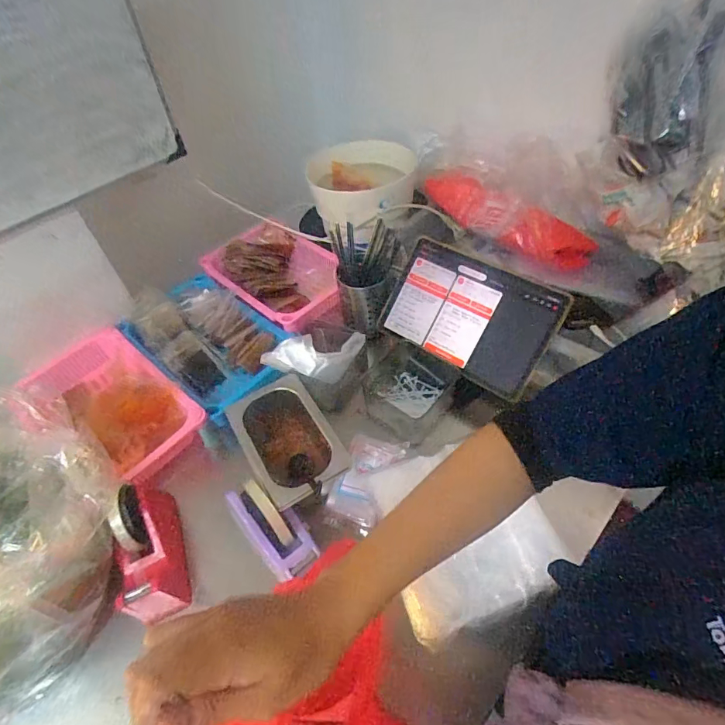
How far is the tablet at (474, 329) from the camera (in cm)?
66.1
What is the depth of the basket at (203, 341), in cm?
75.5
